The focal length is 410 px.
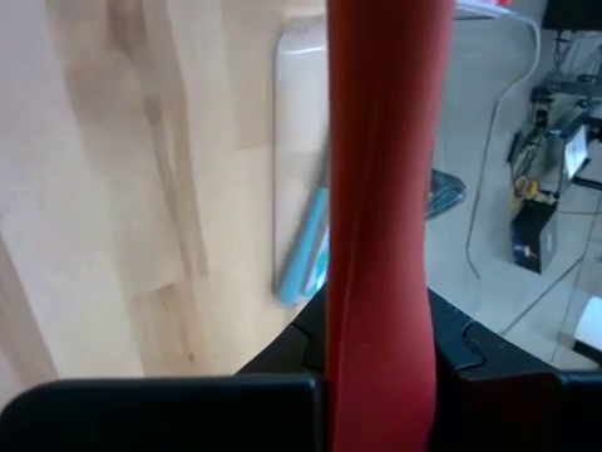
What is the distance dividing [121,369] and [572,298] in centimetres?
520.1

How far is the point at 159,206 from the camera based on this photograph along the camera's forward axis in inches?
10.08

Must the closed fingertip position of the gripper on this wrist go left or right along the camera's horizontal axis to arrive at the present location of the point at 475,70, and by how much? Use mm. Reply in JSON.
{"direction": "right", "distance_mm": 842}

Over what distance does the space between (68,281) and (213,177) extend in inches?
3.99

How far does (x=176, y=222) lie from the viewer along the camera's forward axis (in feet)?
0.88

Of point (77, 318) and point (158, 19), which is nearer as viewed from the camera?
point (158, 19)

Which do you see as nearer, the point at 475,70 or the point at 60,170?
the point at 60,170

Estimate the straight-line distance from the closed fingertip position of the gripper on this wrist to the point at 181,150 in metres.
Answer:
0.18

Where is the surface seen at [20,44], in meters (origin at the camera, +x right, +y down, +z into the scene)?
(-0.124, -0.080, 0.192)

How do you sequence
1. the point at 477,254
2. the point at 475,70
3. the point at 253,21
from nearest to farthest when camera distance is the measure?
1. the point at 253,21
2. the point at 475,70
3. the point at 477,254

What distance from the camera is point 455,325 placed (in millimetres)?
72

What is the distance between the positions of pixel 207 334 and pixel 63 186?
0.477 feet

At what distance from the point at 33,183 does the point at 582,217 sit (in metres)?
4.38

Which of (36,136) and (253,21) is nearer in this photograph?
(36,136)

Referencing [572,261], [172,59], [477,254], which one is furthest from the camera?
[572,261]

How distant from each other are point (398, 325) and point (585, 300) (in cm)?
588.6

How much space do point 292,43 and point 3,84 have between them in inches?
6.43

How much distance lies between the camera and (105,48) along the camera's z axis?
0.694ft

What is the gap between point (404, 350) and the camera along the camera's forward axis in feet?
0.20

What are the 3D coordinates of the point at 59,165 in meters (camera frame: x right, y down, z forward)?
(-0.121, -0.031, 0.216)

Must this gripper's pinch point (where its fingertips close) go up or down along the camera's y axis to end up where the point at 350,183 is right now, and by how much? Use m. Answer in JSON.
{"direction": "up", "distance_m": 0.024}

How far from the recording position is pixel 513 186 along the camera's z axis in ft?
8.55

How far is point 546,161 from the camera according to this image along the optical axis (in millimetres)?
2795

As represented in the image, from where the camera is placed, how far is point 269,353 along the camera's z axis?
0.07 metres

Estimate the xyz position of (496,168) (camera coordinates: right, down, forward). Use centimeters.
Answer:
(118.4, -34.7, 237.6)

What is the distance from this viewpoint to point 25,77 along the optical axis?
0.644 ft

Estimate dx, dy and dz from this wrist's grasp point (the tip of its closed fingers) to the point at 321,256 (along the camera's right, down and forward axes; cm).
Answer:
(-0.3, 0.8, 24.0)
